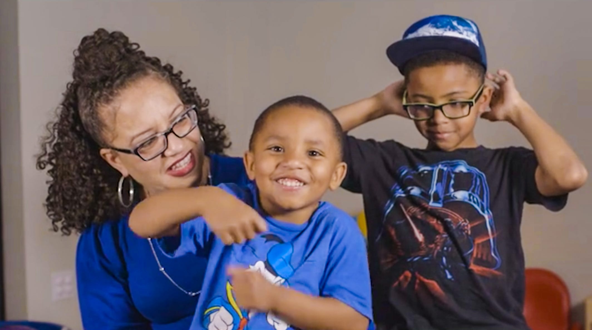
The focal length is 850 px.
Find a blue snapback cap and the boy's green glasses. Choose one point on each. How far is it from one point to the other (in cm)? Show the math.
Blue snapback cap: at (438, 39), depth ≈ 144.8 cm
Boy's green glasses: at (445, 107), depth ≈ 140.7 cm
Gap across the image ≈ 11.8 cm
Depth gap = 144.8 - 140.7 = 4.1 cm
Total distance = √(gap across the image² + depth gap²) = √(11.8² + 4.1²) = 12.5 cm
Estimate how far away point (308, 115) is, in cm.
122.5
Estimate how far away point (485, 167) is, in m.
1.455
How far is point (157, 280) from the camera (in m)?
1.442
